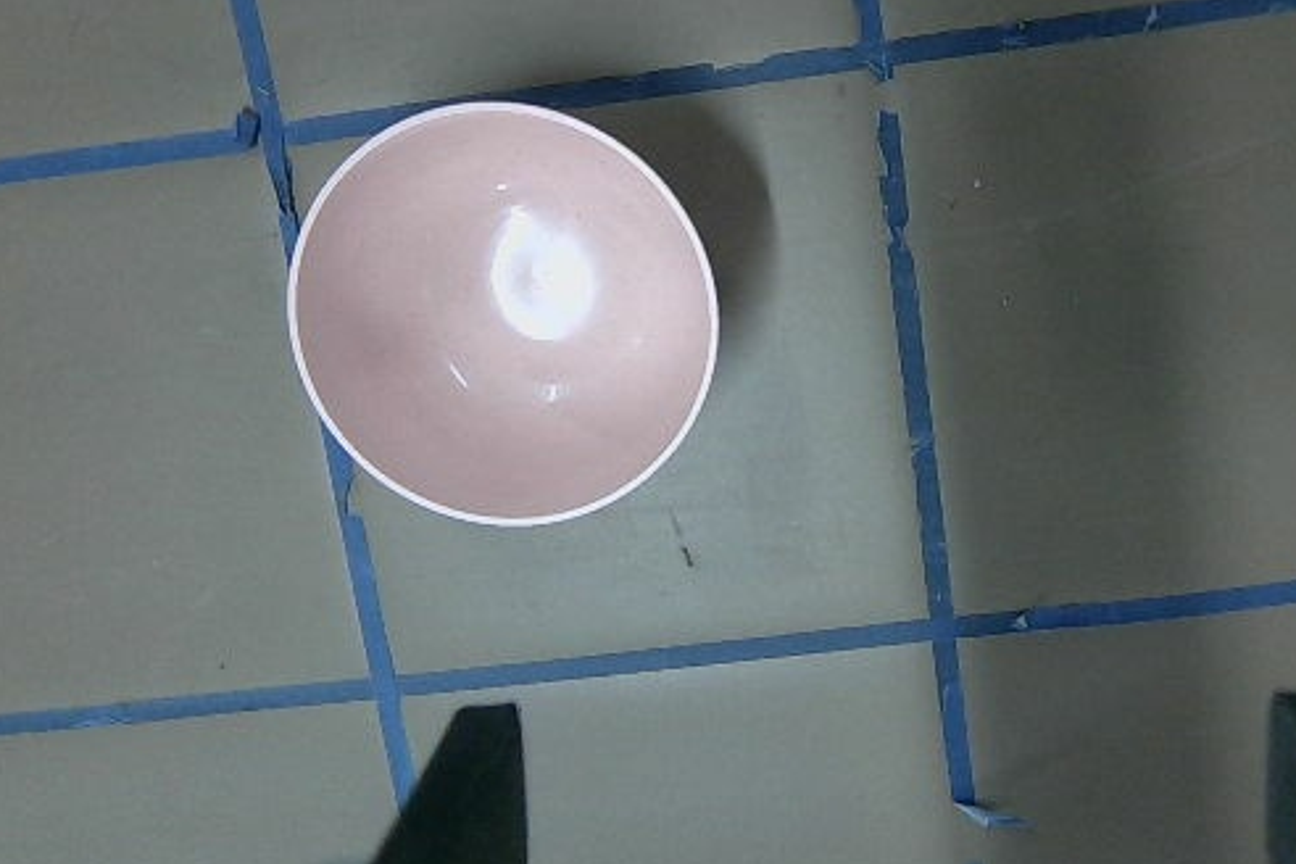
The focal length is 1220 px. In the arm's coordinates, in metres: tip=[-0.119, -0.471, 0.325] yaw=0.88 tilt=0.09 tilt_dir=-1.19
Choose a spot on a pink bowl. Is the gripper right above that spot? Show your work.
Pink bowl: at (507, 322)
Where the gripper would land: (857, 289)
Gap right in the image: about -0.139 m
Gap up in the image: about -0.011 m
Image right, in the arm's axes = (cos(yaw), sin(yaw)) = (cos(0.88), sin(0.88)) = (0.637, 0.771)
Image up, in the arm's axes = (-sin(yaw), cos(yaw)) = (-0.771, 0.637)
Move = gap right * image right + gap up * image up = -0.139 * (0.637, 0.771) + (-0.011) * (-0.771, 0.637) = (-0.080, -0.114) m
Goal = tip + move = (-0.119, -0.471) + (-0.080, -0.114) = (-0.199, -0.585) m
Distance to move = sqrt((-0.080)^2 + (-0.114)^2) = 0.139 m
Lined up (within 0.02 m)? 0.139 >= 0.02, so no
